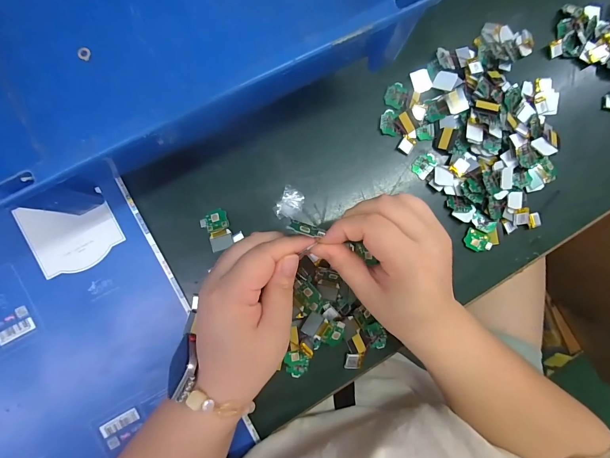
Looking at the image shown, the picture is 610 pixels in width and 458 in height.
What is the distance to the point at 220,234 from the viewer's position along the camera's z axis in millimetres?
294

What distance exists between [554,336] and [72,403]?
30.31 inches

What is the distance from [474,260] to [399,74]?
0.205 meters

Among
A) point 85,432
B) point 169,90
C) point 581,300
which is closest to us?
point 169,90

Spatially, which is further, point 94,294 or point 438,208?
point 438,208

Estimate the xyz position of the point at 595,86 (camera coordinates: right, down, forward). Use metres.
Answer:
(0.315, -0.155, 0.339)

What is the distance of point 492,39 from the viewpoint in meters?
0.325

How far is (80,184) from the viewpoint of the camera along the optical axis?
213mm

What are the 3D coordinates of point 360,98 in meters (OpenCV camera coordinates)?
(0.056, -0.133, 0.317)

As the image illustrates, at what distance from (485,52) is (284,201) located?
260mm

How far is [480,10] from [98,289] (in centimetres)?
47.6

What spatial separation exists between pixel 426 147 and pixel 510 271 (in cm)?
15.4

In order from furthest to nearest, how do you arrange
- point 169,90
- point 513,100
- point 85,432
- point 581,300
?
point 581,300, point 513,100, point 85,432, point 169,90

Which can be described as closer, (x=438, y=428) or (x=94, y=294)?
(x=438, y=428)

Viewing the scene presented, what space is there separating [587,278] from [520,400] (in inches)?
14.44

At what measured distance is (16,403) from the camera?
275 mm

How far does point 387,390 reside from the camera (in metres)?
0.344

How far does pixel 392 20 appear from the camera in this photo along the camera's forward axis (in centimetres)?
19.1

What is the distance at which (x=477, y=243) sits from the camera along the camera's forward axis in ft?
1.036

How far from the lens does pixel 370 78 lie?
0.319m

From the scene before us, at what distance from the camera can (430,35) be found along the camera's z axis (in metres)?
0.330

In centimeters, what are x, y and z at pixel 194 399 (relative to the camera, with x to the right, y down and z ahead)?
(-7.4, 11.4, 20.8)

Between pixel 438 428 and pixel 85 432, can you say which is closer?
pixel 438 428
